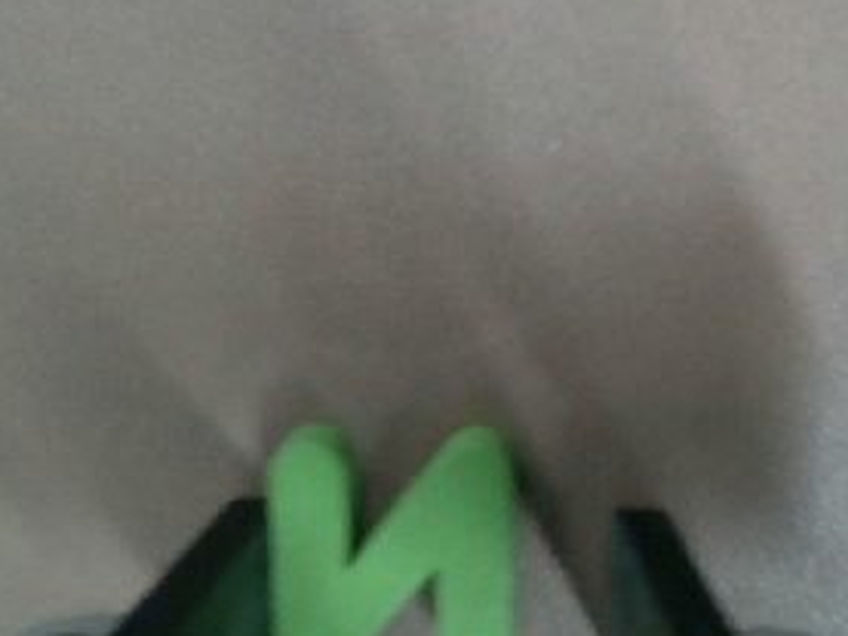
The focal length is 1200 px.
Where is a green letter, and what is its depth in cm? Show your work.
Pixel: (447, 533)
Edges: (271, 556), (514, 556)
Apparent span = 514 - 271 = 243 px
True span ≈ 2.9 cm
Distance = focal length · true span / apparent span = 1200 · 2.9 / 243 = 14.3 cm
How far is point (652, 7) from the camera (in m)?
0.144
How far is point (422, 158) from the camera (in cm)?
14.6
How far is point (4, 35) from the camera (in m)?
0.145
